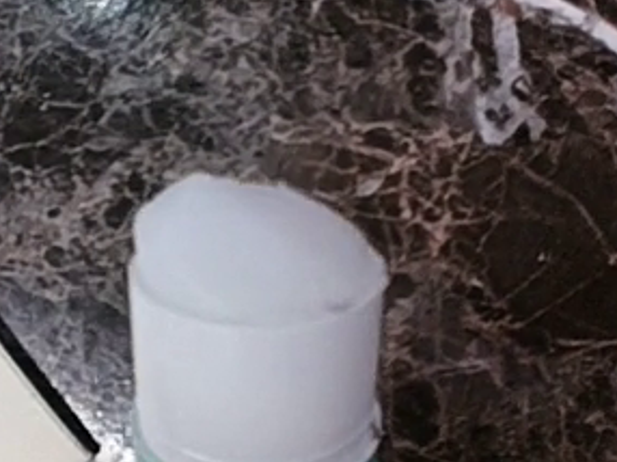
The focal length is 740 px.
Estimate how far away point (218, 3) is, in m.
0.12
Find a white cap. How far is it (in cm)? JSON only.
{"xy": [257, 288], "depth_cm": 5.4}
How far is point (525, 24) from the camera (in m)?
0.11
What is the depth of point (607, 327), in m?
0.10
